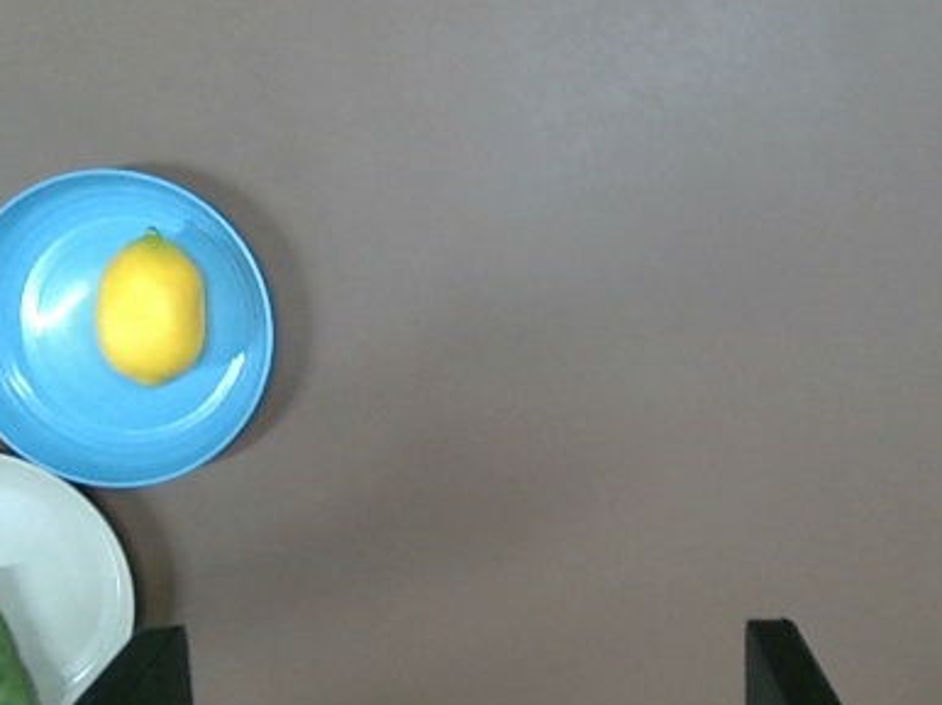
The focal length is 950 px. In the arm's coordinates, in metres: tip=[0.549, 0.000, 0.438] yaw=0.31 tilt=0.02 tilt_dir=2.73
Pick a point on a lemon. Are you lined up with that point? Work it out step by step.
Lemon: pixel (154, 311)
Where the gripper would land: (517, 312)
Offset right in the picture: about -0.206 m
Offset up in the picture: about 0.012 m
Picture right, in the arm's axes = (cos(yaw), sin(yaw)) = (cos(0.31), sin(0.31)) = (0.952, 0.305)
Picture up, in the arm's axes = (-sin(yaw), cos(yaw)) = (-0.305, 0.952)
Move = offset right * picture right + offset up * picture up = -0.206 * (0.952, 0.305) + 0.012 * (-0.305, 0.952) = (-0.200, -0.051) m
Target = tip + move = (0.549, 0.000) + (-0.200, -0.051) = (0.349, -0.051) m
Distance to move = sqrt((-0.200)^2 + (-0.051)^2) = 0.206 m
Lined up (within 0.02 m)? 0.206 >= 0.02, so no
